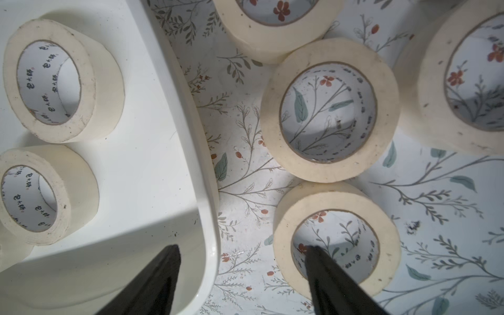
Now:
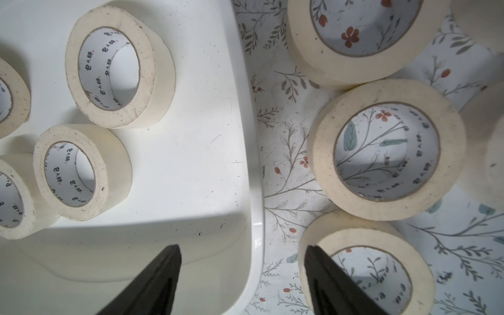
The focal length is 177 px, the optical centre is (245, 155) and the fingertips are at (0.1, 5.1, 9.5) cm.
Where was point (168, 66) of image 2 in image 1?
[112, 70]
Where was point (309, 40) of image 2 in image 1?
[236, 17]
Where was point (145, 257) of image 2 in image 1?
[123, 269]
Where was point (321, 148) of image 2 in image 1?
[268, 121]
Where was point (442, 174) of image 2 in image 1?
[382, 124]
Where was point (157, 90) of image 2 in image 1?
[101, 95]
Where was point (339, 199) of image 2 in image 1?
[295, 168]
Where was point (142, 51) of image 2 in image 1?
[78, 58]
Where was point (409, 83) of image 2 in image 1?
[335, 41]
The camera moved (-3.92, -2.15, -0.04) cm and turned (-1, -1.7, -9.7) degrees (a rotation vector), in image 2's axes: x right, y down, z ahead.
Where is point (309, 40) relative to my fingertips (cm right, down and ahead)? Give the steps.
Match in image 1: (236, 17)
Lens distortion: small
Without the rotation = (236, 17) rotated by (1, 1.7, 9.7) degrees = (265, 13)
Disparity in x = 265 − 309 = -44 px
Pixels from centre = 265 − 245 = 20 px
Depth = (focal length × move right − pixels from centre × move ahead) / disparity = (177 × (-3.92) − 20 × (-0.04)) / (-44) = (-693.84 − (-0.8)) / (-44) = -693.04 / (-44) = 15.8 cm
Right of the camera ≈ 5.8 cm
Down from the camera ≈ -9.6 cm
Offset = (right, down, depth) − fingertips = (5.8, -9.6, 15.8) − (0.1, 5.1, 9.5) = (5.7, -14.7, 6.3) cm
Would the fingertips close on that exact spot? no
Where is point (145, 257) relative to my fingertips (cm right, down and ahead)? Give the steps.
Match in image 1: (123, 269)
Lens distortion: small
Without the rotation = (123, 269) rotated by (1, 1.7, 9.7) degrees = (115, 241)
Disparity in x = 115 − 145 = -30 px
Pixels from centre = 115 − 245 = -130 px
Depth = (focal length × move right − pixels from centre × move ahead) / disparity = (177 × (-3.92) − (-130) × (-0.04)) / (-30) = (-693.84 − 5.2) / (-30) = -699.04 / (-30) = 23.3 cm
Right of the camera ≈ -13.1 cm
Down from the camera ≈ 12.6 cm
Offset = (right, down, depth) − fingertips = (-13.1, 12.6, 23.3) − (0.1, 5.1, 9.5) = (-13.2, 7.5, 13.8) cm
Would the fingertips close on that exact spot? no
